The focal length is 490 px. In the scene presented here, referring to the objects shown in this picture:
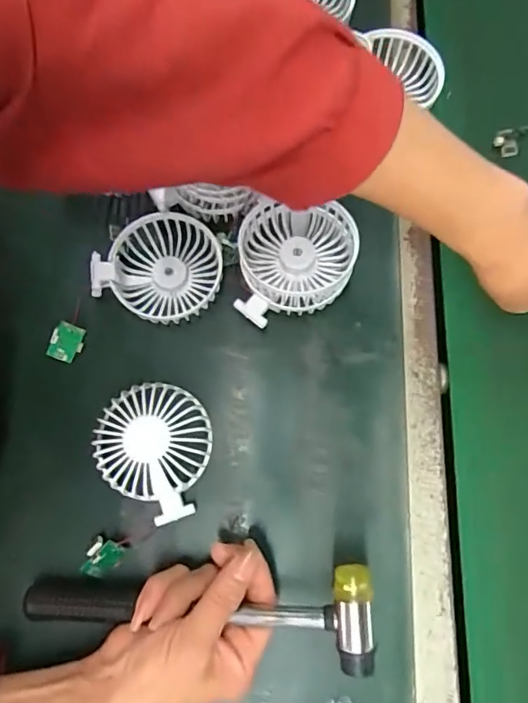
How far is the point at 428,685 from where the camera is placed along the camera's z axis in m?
0.34

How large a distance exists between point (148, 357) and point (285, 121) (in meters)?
0.24

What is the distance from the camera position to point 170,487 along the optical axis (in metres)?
0.36

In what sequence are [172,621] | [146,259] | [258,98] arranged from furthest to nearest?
[146,259] > [172,621] > [258,98]

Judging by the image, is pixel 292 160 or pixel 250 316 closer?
pixel 292 160

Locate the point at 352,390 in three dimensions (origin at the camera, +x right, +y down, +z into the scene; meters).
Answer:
(0.071, 0.031, 0.390)

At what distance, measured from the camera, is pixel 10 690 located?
12.21 inches

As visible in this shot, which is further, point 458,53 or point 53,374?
point 458,53

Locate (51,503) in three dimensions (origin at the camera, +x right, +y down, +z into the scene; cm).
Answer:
(-17.2, 12.3, 39.5)

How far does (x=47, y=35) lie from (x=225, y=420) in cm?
27.1

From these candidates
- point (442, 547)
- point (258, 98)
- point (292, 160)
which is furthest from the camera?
point (442, 547)

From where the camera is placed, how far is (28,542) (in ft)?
1.26

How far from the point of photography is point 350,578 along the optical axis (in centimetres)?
30.2

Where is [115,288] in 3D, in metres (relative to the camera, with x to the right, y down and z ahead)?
(-0.118, -0.050, 0.387)

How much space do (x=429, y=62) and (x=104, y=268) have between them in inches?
13.47

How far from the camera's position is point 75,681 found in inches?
11.87

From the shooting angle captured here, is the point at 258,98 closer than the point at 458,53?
Yes

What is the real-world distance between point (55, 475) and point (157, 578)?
0.14m

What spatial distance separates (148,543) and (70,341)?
0.559ft

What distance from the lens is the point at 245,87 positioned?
21.2cm

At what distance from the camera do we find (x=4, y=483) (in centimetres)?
39.6

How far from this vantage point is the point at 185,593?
0.31m

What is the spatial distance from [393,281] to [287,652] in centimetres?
30.0
